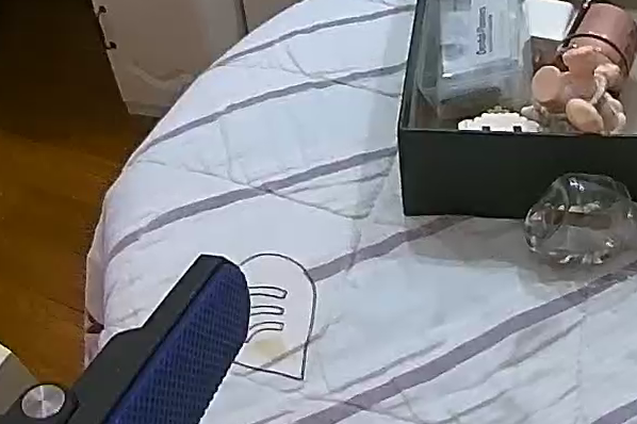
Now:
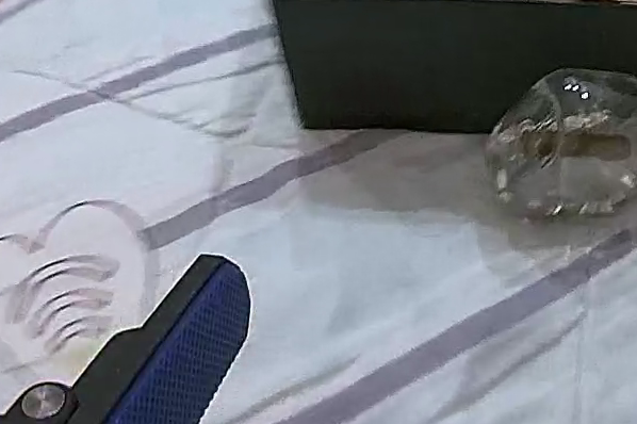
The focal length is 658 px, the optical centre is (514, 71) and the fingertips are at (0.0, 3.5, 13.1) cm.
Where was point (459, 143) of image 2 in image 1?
[506, 223]
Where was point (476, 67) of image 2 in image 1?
[516, 175]
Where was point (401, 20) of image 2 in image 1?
[470, 147]
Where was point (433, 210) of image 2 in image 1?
[490, 259]
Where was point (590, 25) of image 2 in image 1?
[587, 148]
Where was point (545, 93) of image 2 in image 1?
[559, 187]
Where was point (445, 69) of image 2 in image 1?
[497, 176]
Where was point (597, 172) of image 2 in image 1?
[589, 236]
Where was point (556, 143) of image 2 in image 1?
[564, 217]
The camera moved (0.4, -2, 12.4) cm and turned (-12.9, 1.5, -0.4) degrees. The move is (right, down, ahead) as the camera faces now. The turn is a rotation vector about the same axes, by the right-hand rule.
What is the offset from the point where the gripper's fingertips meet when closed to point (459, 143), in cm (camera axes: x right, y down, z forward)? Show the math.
Same point in image 1: (506, 223)
Lens distortion: small
Without the rotation = (506, 223) rotated by (12.9, -1.5, 0.4) degrees = (489, 72)
Disparity in y = 72 - 143 = -71 px
Pixels from centre = 72 - 71 = 1 px
Depth = (focal length * move down - pixels from centre * move ahead) / disparity = (658 * (-2) - 1 * 12.4) / (-71) = (-1316 - 12.4) / (-71) = -1328.4 / (-71) = 18.7 cm
Right of the camera = (x - centre x) * depth / focal length = (459 - 514) * 18.7 / 658 = -1.6 cm
Down from the camera = (y - centre y) * depth / focal length = (143 - 71) * 18.7 / 658 = 2.0 cm
Offset = (right, down, depth) - fingertips = (-1.6, 2.0, 18.7) - (0.0, 3.5, 13.1) = (-1.6, -1.5, 5.6) cm
Between the fingers? no
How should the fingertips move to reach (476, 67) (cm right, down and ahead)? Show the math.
Same point in image 1: (516, 175)
Lens distortion: small
Without the rotation = (516, 175) rotated by (12.9, -1.5, 0.4) degrees = (499, 26)
Disparity in y = 26 - 67 = -41 px
Pixels from centre = 26 - 71 = -45 px
Depth = (focal length * move down - pixels from centre * move ahead) / disparity = (658 * (-2) - (-45) * 12.4) / (-41) = (-1316 - (-558)) / (-41) = -758 / (-41) = 18.5 cm
Right of the camera = (x - centre x) * depth / focal length = (476 - 514) * 18.5 / 658 = -1.1 cm
Down from the camera = (y - centre y) * depth / focal length = (67 - 71) * 18.5 / 658 = -0.1 cm
Offset = (right, down, depth) - fingertips = (-1.1, -0.1, 18.5) - (0.0, 3.5, 13.1) = (-1.1, -3.6, 5.4) cm
Between the fingers? no
